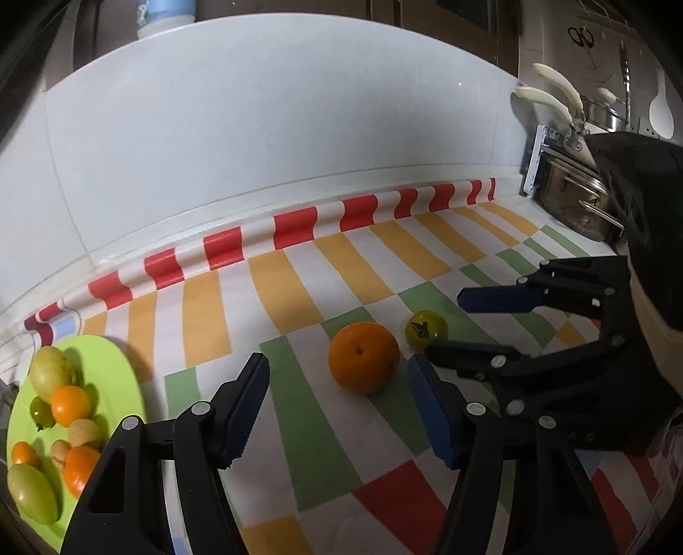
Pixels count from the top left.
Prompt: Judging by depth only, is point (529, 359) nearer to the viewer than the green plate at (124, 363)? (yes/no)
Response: Yes.

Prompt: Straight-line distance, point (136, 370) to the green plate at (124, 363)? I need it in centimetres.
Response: I'd say 2.1 centimetres.

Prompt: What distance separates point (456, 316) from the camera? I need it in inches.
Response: Roughly 7.8 inches.

